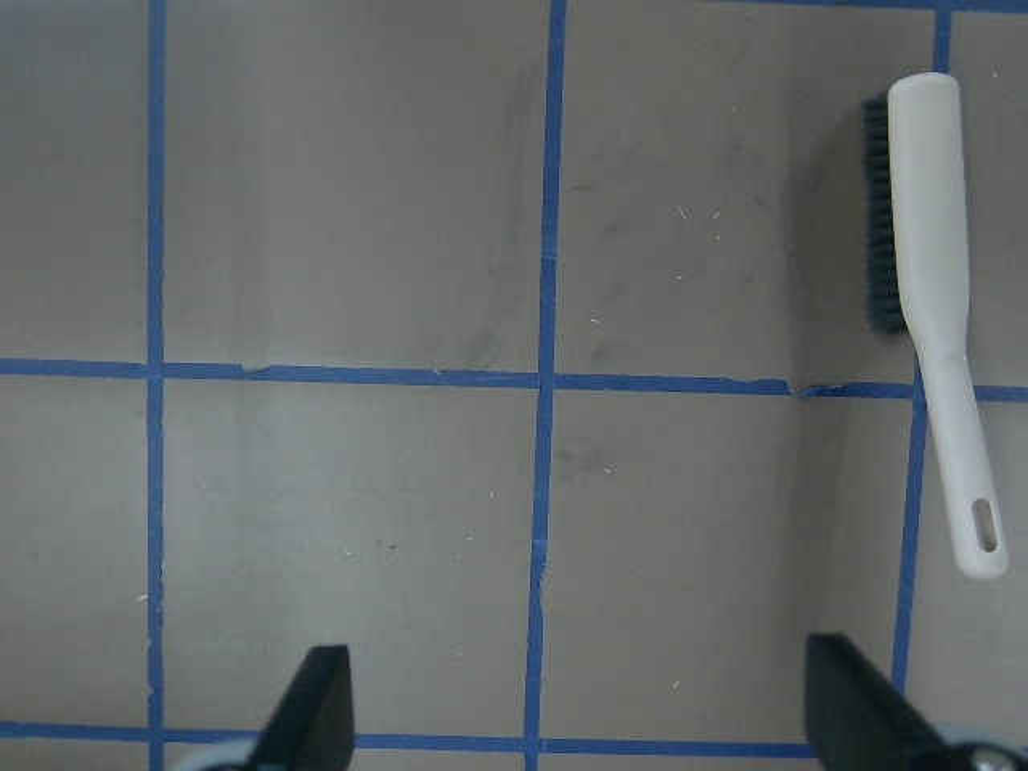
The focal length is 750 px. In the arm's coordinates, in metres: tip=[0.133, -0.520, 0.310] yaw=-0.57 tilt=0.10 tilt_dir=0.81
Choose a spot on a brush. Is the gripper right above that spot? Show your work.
Brush: at (940, 307)
Going straight down, the gripper lands at: (532, 474)
Offset right in the image ~ 0.225 m
Offset up in the image ~ 0.093 m
Image right, in the arm's axes = (cos(yaw), sin(yaw)) = (cos(-0.57), sin(-0.57)) = (0.842, -0.540)
Image up, in the arm's axes = (-sin(yaw), cos(yaw)) = (0.540, 0.842)
Move = offset right * image right + offset up * image up = 0.225 * (0.842, -0.540) + 0.093 * (0.540, 0.842) = (0.240, -0.043) m
Target = tip + move = (0.133, -0.520) + (0.240, -0.043) = (0.373, -0.563) m
Length of the move = sqrt(0.240**2 + (-0.043)**2) = 0.244 m
Lined up (within 0.02 m)? 0.244 >= 0.02, so no
